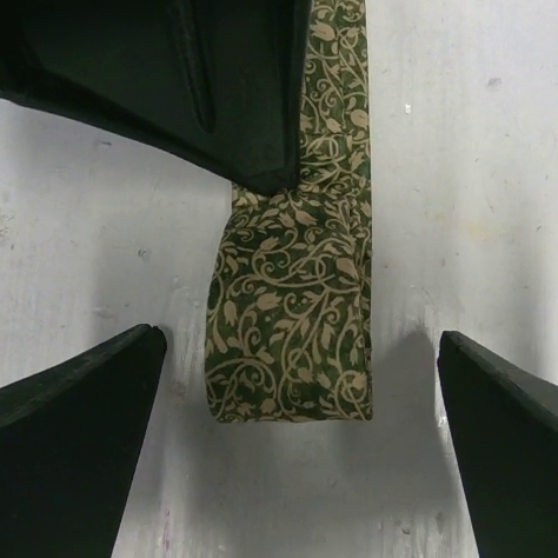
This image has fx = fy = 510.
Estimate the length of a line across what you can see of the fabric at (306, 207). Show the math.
Physical size ≈ 4.3 cm
Endpoints: (232, 207), (370, 207)
Size in pixels = 370 − 232 = 138 px
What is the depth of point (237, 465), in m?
0.15
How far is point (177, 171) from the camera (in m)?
0.16
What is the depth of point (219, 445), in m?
0.15
